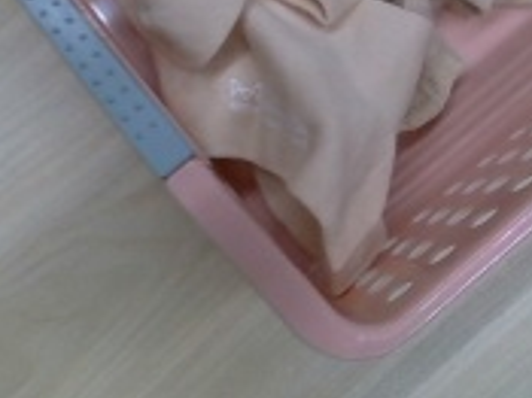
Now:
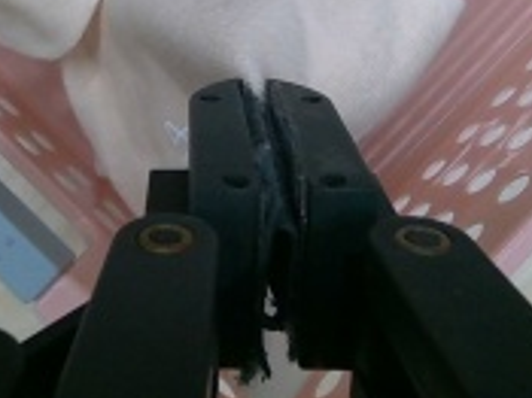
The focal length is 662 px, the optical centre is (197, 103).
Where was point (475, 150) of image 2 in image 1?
[527, 139]
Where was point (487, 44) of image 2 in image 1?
out of view
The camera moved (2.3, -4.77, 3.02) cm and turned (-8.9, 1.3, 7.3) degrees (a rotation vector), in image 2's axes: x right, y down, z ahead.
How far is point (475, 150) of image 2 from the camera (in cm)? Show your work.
In image 1: (527, 139)
Lens distortion: small
Without the rotation = (527, 139) rotated by (8.9, -1.3, -7.3) degrees = (507, -5)
Parallax in y = -5 − 150 = -155 px
Pixels from centre = -5 − 103 = -108 px
Depth = (focal length × move down − pixels from centre × move ahead) / parallax = (662 × (-4.77) − (-108) × 3.02) / (-155) = (-3157.74 − (-326.16)) / (-155) = -2831.58 / (-155) = 18.3 cm
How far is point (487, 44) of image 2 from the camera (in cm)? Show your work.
In image 1: out of view, so can't triangulate
Depth by eye ≈ 21.7 cm
